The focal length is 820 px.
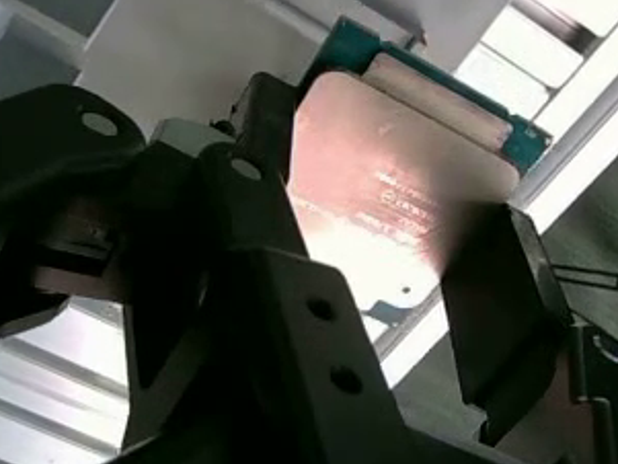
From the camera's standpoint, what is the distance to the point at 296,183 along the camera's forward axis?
144 mm

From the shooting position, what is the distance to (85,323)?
351 millimetres

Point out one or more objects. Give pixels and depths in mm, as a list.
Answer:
- cpu (393,181): 144 mm

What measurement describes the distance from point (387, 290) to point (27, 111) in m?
0.081

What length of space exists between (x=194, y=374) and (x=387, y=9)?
0.634 ft

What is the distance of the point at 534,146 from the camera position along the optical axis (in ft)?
0.466

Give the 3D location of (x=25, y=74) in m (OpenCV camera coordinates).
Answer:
(-0.090, -0.050, 0.261)

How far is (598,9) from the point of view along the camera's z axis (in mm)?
268

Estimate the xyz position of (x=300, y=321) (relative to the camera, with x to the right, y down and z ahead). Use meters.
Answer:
(-0.001, 0.009, 0.083)

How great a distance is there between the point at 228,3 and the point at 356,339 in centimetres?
19.9

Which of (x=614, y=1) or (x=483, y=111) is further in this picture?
(x=614, y=1)

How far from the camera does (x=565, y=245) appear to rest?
134.4cm

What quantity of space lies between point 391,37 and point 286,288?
0.617 feet

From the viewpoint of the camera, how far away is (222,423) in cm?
7.8

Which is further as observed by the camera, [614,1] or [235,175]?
[614,1]

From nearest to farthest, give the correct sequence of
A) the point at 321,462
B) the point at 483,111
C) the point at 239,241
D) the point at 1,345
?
1. the point at 321,462
2. the point at 239,241
3. the point at 483,111
4. the point at 1,345

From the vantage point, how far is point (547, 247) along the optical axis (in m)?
1.349

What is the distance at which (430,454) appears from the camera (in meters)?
0.085
